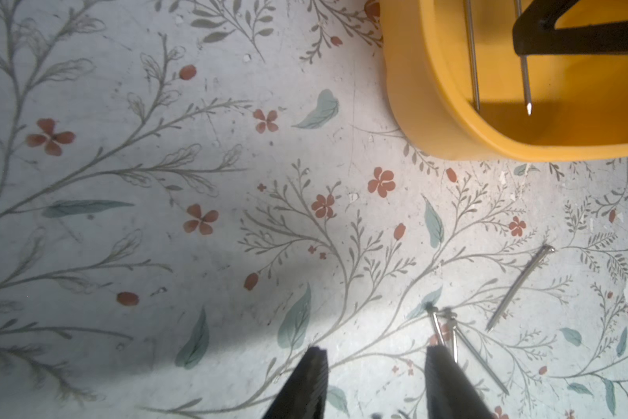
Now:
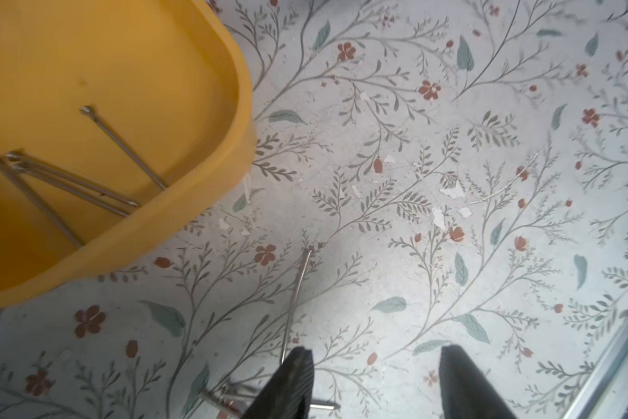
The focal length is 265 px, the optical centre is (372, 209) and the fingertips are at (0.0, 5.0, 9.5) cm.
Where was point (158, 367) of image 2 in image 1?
[409, 263]
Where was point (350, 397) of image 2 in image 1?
[516, 392]
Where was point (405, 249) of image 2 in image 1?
[598, 297]
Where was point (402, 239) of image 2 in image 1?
[600, 288]
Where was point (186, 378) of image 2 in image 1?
[423, 288]
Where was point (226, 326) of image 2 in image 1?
[467, 266]
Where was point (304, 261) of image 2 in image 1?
[538, 254]
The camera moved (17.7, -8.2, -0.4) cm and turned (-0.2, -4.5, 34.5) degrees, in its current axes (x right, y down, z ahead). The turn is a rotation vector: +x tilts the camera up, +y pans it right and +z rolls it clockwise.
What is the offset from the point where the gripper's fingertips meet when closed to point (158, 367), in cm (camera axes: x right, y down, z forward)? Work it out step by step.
Match in image 1: (409, 263)
Lens distortion: small
Without the rotation = (409, 263) rotated by (0.2, 4.5, -34.5) degrees = (454, 226)
Disparity in x = 454 − 158 = 296 px
Pixels from centre = 454 − 372 = 82 px
Depth = (focal length × move right − pixels from centre × move ahead) / disparity = (265 × 17.7 − 82 × (-0.4)) / 296 = (4690.5 − (-32.8)) / 296 = 4723.3 / 296 = 16.0 cm
Right of the camera ≈ -13.0 cm
Down from the camera ≈ 9.0 cm
Offset = (right, down, depth) − fingertips = (-13.0, 9.0, 16.0) − (0.0, 5.0, 9.5) = (-13.0, 4.0, 6.5) cm
Between the fingers? no
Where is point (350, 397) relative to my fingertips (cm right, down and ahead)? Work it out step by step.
Match in image 1: (516, 392)
Lens distortion: small
Without the rotation = (516, 392) rotated by (0.2, 4.5, -34.5) degrees = (628, 275)
Disparity in x = 628 − 350 = 278 px
Pixels from centre = 628 − 372 = 256 px
Depth = (focal length × move right − pixels from centre × move ahead) / disparity = (265 × 17.7 − 256 × (-0.4)) / 278 = (4690.5 − (-102.4)) / 278 = 4792.9 / 278 = 17.2 cm
Right of the camera ≈ -1.5 cm
Down from the camera ≈ 11.4 cm
Offset = (right, down, depth) − fingertips = (-1.5, 11.4, 17.2) − (0.0, 5.0, 9.5) = (-1.5, 6.4, 7.7) cm
Between the fingers? no
